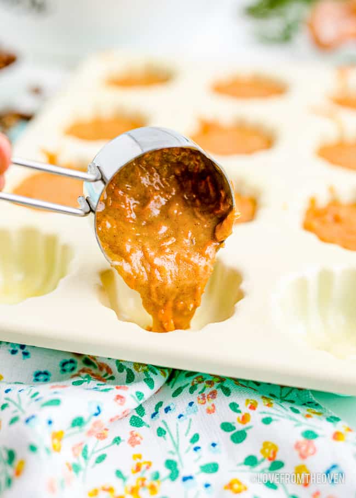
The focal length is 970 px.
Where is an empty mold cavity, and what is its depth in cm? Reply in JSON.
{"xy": [203, 316], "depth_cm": 46.5}
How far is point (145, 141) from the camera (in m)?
0.41
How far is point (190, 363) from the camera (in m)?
0.40
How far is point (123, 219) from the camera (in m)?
0.43
